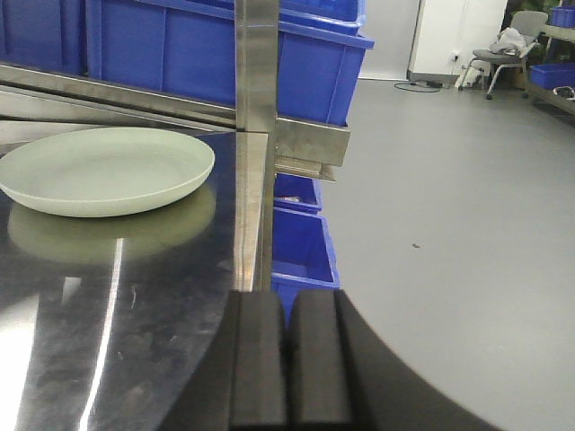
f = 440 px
Operator: Pixel 463,235 is how far from the camera?
(a) 4.29 meters (b) 2.10 meters
Robot: b
Operator: Distance, pixel 339,302 to pixel 28,20?
(a) 0.85 meters (b) 1.68 meters
Robot: a
Operator: Distance of pixel 550,242 from the lens?
(a) 0.54 meters (b) 4.14 meters (c) 2.10 meters (d) 1.06 meters
Robot: c
Operator: If you stretched a string from pixel 463,235 straight to pixel 550,242, how long would it be?
(a) 0.18 meters (b) 0.88 meters (c) 0.40 meters (d) 1.93 meters
Robot: c
Operator: Does pixel 339,302 lie beyond 0.07 meters of the camera?
(a) No (b) Yes
Robot: b
Operator: Between pixel 28,20 and pixel 482,181, which is nearer the lens?
(a) pixel 28,20 (b) pixel 482,181
Robot: a
Operator: Now determine: pixel 366,275 or pixel 155,153, which is farther from the camera?
(a) pixel 155,153 (b) pixel 366,275
Robot: b
